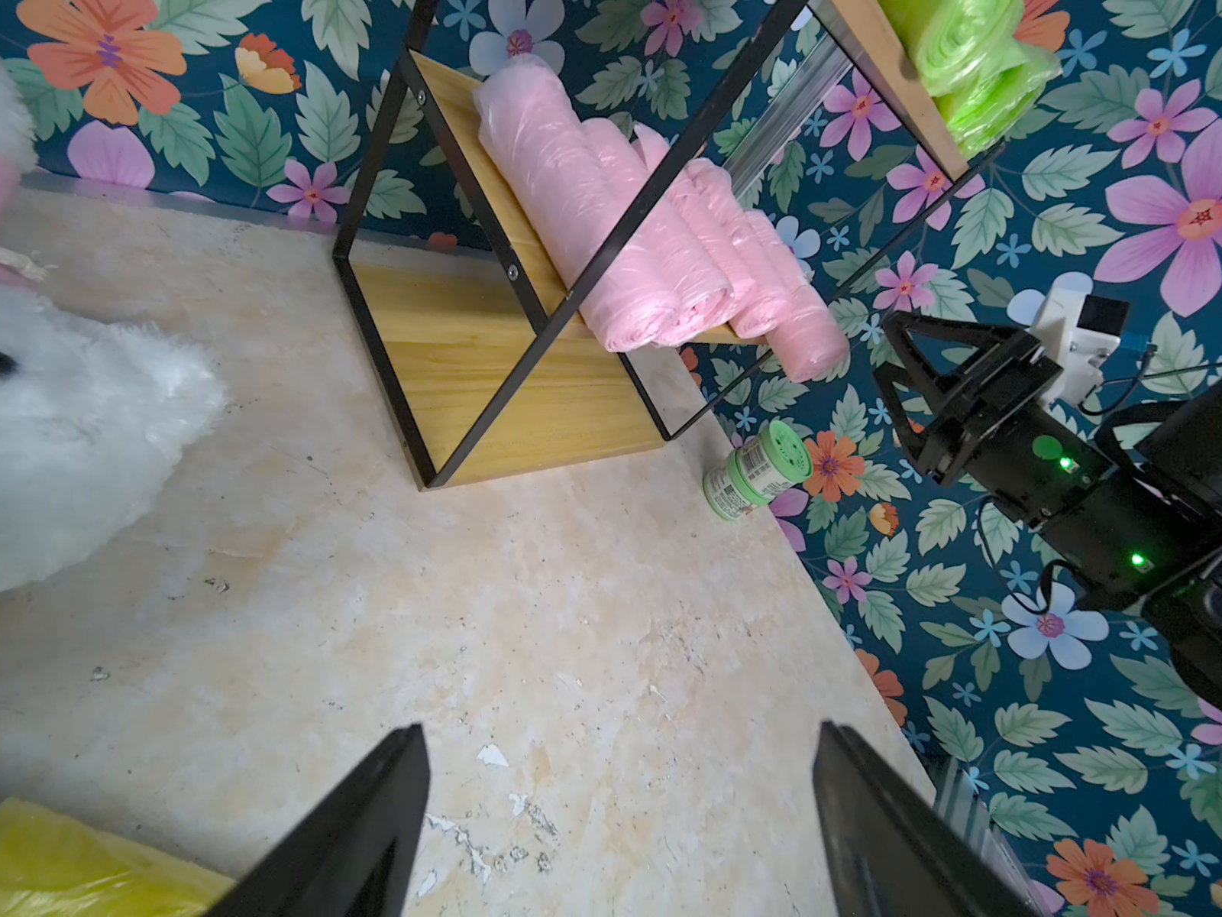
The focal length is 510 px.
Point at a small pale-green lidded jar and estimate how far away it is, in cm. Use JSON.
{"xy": [756, 468], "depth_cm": 54.4}
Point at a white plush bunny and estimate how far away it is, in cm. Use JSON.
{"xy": [27, 429], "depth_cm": 18.5}
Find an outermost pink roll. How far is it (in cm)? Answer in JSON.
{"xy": [803, 341], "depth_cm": 41.8}
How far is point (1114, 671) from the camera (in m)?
0.541
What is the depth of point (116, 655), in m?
0.235
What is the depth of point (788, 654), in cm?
54.3
